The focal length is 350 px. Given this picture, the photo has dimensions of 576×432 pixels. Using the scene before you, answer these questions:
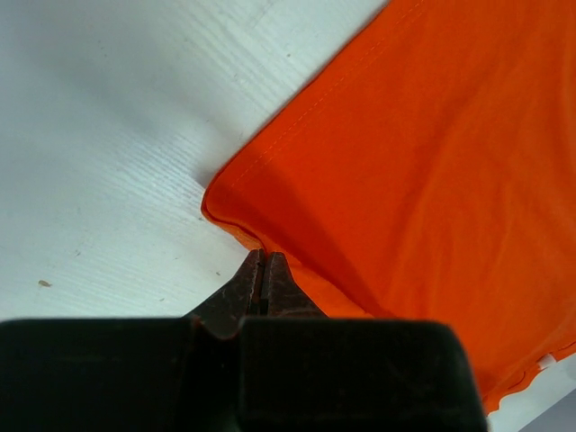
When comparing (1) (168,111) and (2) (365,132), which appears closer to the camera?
(1) (168,111)

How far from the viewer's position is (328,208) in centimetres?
24.6

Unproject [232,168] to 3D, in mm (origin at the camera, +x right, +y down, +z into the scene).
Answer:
(-29, -30, 209)

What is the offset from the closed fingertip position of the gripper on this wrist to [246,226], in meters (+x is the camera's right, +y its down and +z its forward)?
(-0.018, -0.012, 0.082)

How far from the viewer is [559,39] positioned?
231mm

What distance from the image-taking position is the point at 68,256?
0.21 meters

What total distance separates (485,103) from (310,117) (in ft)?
0.42

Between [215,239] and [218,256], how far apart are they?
1.4cm

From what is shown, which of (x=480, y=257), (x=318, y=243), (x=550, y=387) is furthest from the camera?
(x=550, y=387)

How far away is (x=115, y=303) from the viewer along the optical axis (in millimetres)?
237

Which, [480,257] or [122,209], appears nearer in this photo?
[122,209]

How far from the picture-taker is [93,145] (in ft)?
0.59

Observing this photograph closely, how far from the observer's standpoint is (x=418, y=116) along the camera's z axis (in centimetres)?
23.0

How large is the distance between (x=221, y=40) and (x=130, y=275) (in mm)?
153

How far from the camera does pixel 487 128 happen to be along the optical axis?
25.2 cm

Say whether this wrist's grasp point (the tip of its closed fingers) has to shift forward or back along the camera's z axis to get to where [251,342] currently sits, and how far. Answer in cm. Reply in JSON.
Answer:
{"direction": "back", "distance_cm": 10.8}

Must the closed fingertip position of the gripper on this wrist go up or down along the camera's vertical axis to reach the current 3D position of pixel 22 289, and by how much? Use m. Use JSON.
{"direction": "down", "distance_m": 0.026}

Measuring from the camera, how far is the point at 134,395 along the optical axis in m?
0.03

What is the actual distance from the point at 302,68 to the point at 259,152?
0.05 meters

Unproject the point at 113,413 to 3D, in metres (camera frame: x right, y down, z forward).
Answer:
(-0.014, 0.016, 0.029)

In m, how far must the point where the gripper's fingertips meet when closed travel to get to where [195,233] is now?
0.09

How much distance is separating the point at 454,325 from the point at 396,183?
219mm

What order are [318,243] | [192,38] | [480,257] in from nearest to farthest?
[192,38], [318,243], [480,257]

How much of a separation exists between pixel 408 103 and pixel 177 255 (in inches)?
6.98

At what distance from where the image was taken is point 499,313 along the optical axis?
39.8 centimetres

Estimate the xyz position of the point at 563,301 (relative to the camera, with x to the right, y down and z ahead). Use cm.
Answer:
(34.8, 10.2, 43.1)

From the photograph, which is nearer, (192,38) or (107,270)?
(192,38)
